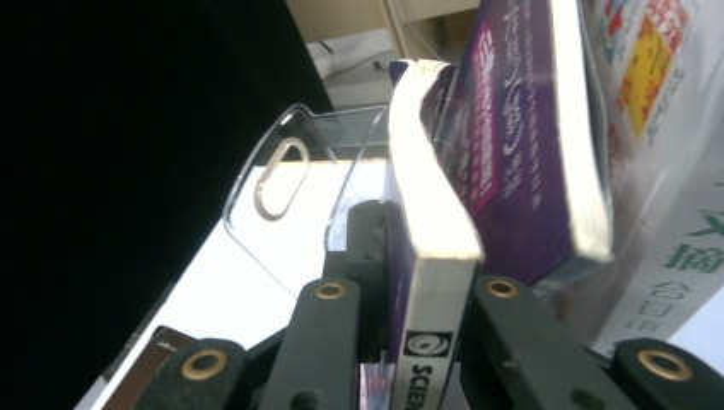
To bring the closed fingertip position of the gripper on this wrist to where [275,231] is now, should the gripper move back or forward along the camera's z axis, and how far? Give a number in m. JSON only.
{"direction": "forward", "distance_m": 0.200}

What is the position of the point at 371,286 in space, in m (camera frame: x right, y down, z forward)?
(0.002, 0.017, 0.079)

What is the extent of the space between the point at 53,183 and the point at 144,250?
33.6 cm

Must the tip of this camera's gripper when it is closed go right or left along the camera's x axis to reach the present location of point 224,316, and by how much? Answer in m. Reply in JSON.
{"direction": "left", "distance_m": 0.153}

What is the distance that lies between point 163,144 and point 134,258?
0.40 meters

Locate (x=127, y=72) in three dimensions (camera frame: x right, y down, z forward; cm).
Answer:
(-72.5, -41.3, 114.0)

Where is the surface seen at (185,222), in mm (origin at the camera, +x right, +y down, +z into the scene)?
(-654, 63, 1375)

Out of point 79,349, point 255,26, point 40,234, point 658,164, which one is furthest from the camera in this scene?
point 255,26

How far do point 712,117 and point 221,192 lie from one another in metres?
1.57

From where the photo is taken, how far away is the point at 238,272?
1.404ft

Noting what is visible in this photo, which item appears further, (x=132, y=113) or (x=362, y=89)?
(x=362, y=89)

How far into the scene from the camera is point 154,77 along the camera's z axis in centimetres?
121.1

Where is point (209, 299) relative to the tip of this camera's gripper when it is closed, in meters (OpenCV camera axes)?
(-0.180, 0.099, 0.304)

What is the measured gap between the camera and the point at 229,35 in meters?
1.33

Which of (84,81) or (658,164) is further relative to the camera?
(84,81)

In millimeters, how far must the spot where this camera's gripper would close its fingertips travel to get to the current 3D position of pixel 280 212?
217

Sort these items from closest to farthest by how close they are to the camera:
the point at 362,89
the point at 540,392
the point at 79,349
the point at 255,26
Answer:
the point at 540,392 < the point at 79,349 < the point at 255,26 < the point at 362,89

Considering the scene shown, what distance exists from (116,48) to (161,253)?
670 millimetres

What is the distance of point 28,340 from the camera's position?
998 mm

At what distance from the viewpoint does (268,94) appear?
1512 millimetres

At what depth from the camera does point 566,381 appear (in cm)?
4.9

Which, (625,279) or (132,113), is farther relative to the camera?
(132,113)

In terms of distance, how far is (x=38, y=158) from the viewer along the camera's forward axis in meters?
0.98

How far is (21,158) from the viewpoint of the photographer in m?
0.95

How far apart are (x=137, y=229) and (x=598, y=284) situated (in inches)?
54.23

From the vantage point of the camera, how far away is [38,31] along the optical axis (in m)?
0.95

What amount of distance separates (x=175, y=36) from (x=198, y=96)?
0.21 m
